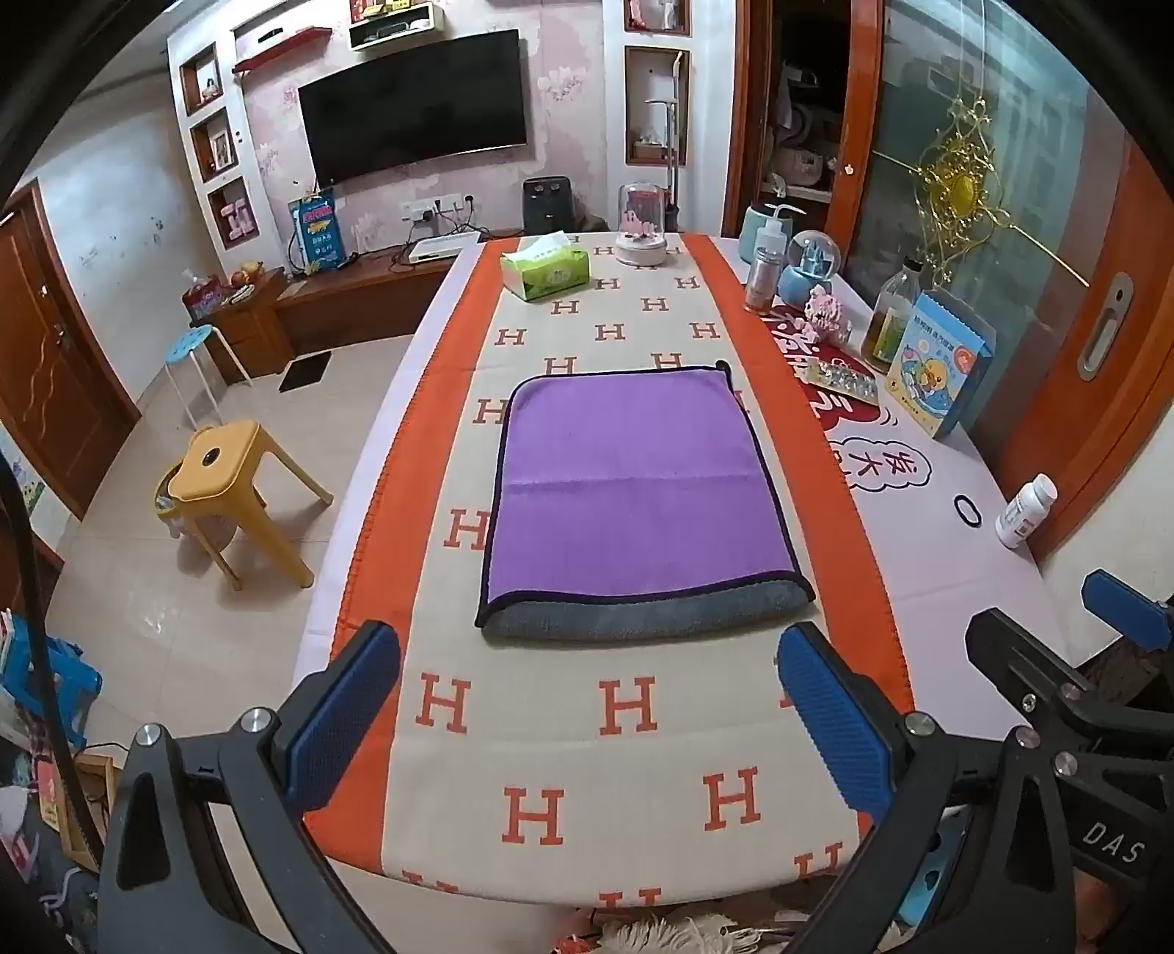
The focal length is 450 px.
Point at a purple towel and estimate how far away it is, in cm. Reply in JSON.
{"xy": [632, 485], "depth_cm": 46.1}
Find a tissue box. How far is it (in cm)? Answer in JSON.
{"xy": [547, 274], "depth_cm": 70.2}
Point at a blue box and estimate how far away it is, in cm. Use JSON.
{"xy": [940, 368], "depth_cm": 45.6}
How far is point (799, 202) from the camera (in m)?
1.395
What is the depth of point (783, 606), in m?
0.355
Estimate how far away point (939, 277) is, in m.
0.542
